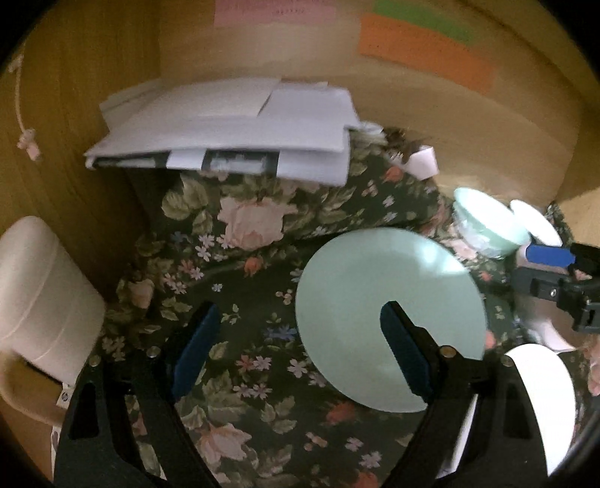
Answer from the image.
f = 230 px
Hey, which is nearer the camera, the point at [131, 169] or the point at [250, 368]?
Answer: The point at [250, 368], I think.
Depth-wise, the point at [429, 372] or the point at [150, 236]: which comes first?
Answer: The point at [429, 372] is the nearer one.
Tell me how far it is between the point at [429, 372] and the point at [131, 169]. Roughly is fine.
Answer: Just about 29 centimetres.
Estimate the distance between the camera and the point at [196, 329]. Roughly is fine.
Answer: It's roughly 8 centimetres from the lens.
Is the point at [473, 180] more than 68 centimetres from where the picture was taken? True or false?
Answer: false
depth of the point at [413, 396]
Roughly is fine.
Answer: It's about 13 centimetres away.
